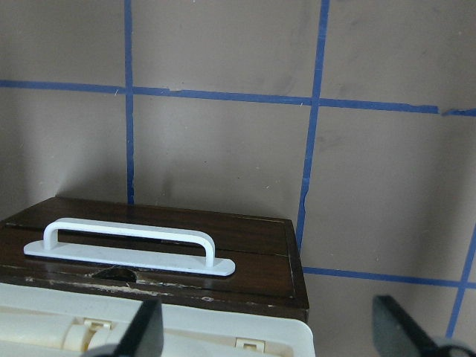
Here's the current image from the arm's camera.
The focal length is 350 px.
How far does the arm still need to advance before the fingertips are even with the white bar handle near (78, 224)? Tell me briefly. Estimated 16.5 centimetres.
How far is the white bar handle near (78, 224) displaced sideways from the gripper fingers? Tell me briefly. 16.6 centimetres left, more or less.
